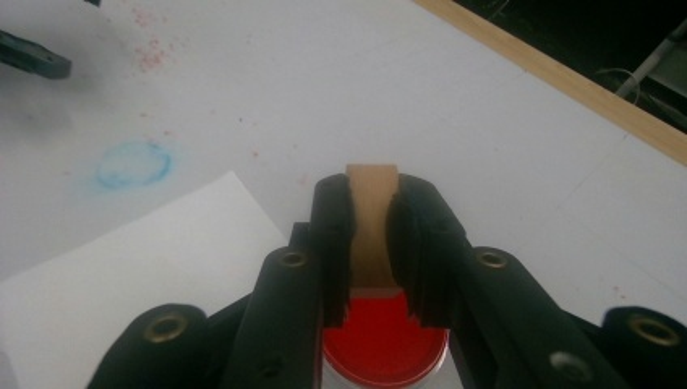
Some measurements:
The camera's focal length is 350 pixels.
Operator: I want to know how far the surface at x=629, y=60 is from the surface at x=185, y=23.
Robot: 1641 mm
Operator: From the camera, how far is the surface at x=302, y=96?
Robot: 318 mm
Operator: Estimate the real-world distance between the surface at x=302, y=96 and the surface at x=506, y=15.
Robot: 1787 mm
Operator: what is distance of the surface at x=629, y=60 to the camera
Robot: 1345 mm
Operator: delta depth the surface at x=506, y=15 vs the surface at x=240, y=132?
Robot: 1409 mm
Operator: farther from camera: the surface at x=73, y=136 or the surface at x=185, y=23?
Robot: The surface at x=185, y=23
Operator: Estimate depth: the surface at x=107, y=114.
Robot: 277 mm
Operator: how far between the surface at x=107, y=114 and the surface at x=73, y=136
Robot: 31 mm
